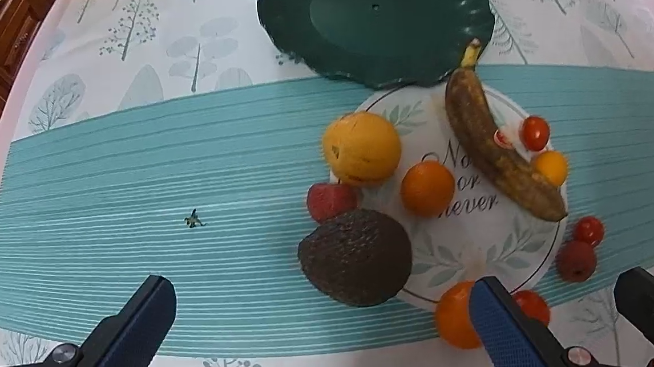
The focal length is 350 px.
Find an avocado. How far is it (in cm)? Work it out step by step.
Location: (355, 259)
Edges: (309, 281), (409, 238)
Span in the image = sqrt((409 - 309)^2 + (281 - 238)^2) = 109 px
True span ≈ 6.4 cm
Distance = focal length * true span / span in the image = 350 * 6.4 / 109 = 20.6 cm
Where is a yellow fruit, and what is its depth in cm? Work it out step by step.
Location: (362, 148)
Edges: (322, 149), (402, 149)
Span in the image = 402 - 322 = 80 px
True span ≈ 5.5 cm
Distance = focal length * true span / span in the image = 350 * 5.5 / 80 = 24.1 cm
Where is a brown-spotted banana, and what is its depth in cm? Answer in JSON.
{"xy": [497, 148], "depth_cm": 23.1}
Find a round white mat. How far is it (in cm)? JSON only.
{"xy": [486, 245], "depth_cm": 23.7}
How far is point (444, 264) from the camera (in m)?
0.237
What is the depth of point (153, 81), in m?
0.324
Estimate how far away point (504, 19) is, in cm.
32.7
